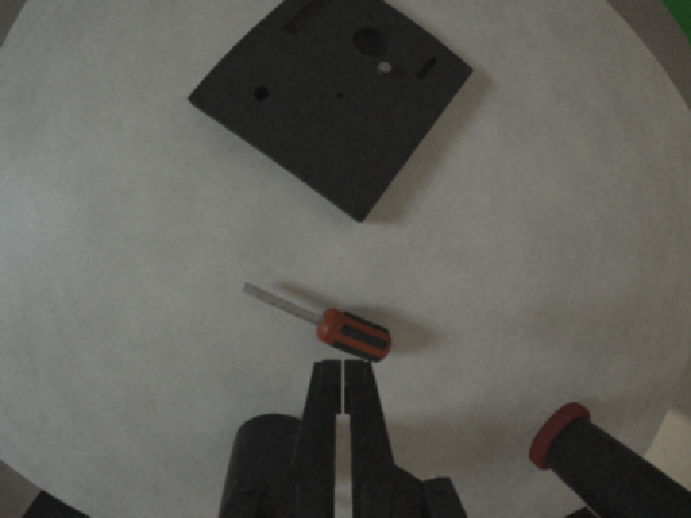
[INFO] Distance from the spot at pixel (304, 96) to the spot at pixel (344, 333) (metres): 0.14
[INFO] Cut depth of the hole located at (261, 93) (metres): 0.01
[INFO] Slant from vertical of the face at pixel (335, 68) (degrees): 90
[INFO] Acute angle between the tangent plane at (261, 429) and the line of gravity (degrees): 0
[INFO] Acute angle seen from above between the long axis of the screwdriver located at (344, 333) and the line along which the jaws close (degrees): 27
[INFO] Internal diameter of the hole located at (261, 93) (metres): 0.01
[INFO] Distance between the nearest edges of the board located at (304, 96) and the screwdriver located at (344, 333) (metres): 0.05
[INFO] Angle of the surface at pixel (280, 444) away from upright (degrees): 0
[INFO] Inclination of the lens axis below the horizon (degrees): 79
